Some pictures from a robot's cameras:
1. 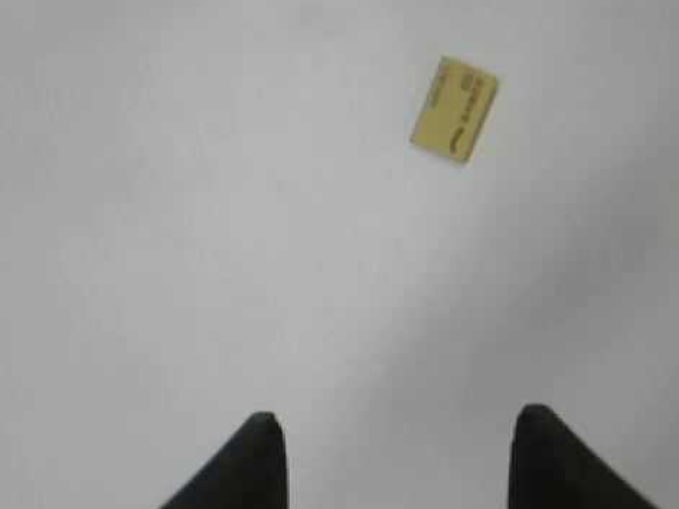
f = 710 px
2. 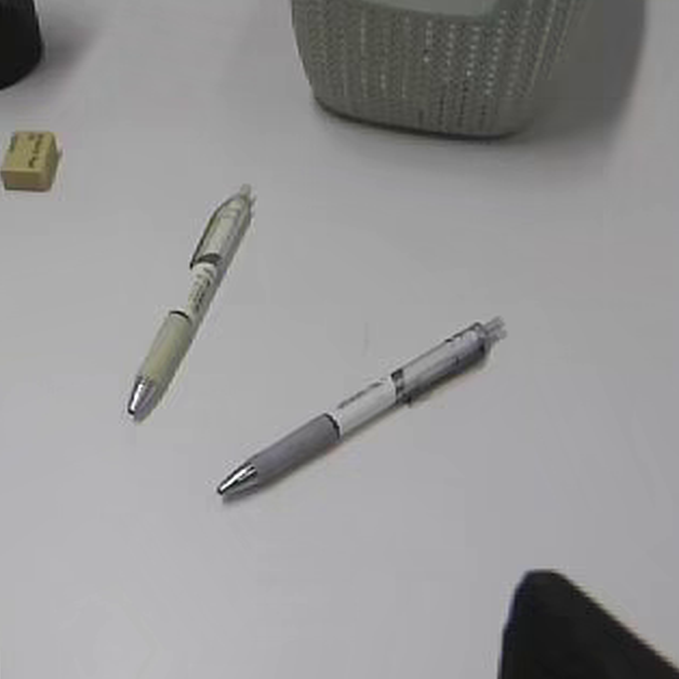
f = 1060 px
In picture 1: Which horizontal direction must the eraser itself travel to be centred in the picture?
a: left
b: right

a

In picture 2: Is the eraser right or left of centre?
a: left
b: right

a

